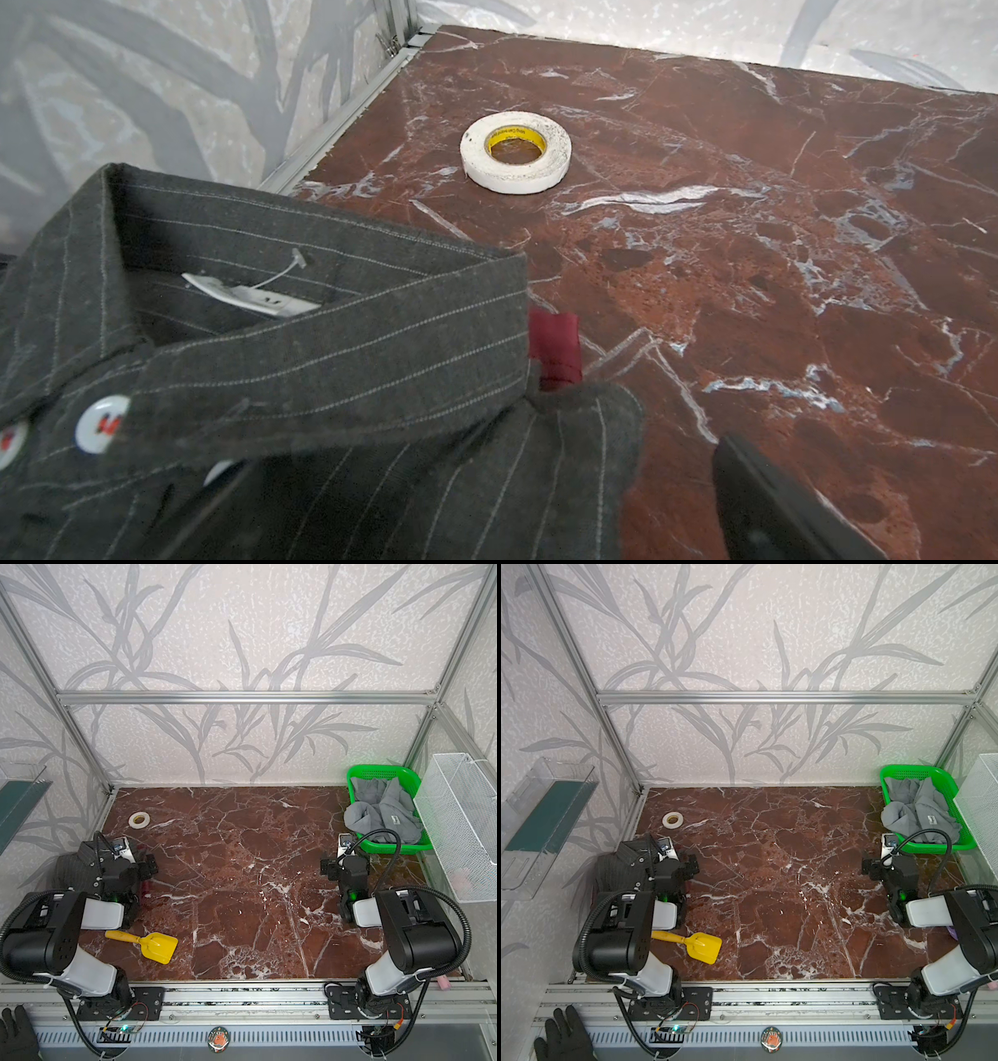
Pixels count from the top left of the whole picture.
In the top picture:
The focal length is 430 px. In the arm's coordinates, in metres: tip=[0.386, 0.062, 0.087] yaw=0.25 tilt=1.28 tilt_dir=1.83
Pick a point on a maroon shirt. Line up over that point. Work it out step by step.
Maroon shirt: pixel (554, 346)
Spot straight below the gripper: (505, 550)
Offset right in the image: about 0.020 m
Offset up in the image: about 0.051 m
Image right, in the arm's axes = (cos(yaw), sin(yaw)) = (cos(0.25), sin(0.25)) = (0.969, 0.247)
Image up, in the arm's axes = (-sin(yaw), cos(yaw)) = (-0.247, 0.969)
Move = offset right * image right + offset up * image up = 0.020 * (0.969, 0.247) + 0.051 * (-0.247, 0.969) = (0.007, 0.054) m
New position = tip + move = (0.386, 0.062) + (0.007, 0.054) = (0.393, 0.116) m
Length of the move = sqrt(0.007^2 + 0.054^2) = 0.054 m
Lined up before moving (within 0.02 m)? 0.054 >= 0.02, so no
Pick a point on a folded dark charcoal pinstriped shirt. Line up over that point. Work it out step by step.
Folded dark charcoal pinstriped shirt: pixel (227, 377)
Spot straight below the gripper: (505, 550)
Offset right in the image: about -0.060 m
Offset up in the image: about 0.014 m
Image right, in the arm's axes = (cos(yaw), sin(yaw)) = (cos(0.25), sin(0.25)) = (0.969, 0.247)
Image up, in the arm's axes = (-sin(yaw), cos(yaw)) = (-0.247, 0.969)
Move = offset right * image right + offset up * image up = -0.060 * (0.969, 0.247) + 0.014 * (-0.247, 0.969) = (-0.062, -0.001) m
New position = tip + move = (0.386, 0.062) + (-0.062, -0.001) = (0.324, 0.061) m
Length of the move = sqrt((-0.062)^2 + (-0.001)^2) = 0.062 m
Lined up before moving (within 0.02 m)? 0.062 >= 0.02, so no
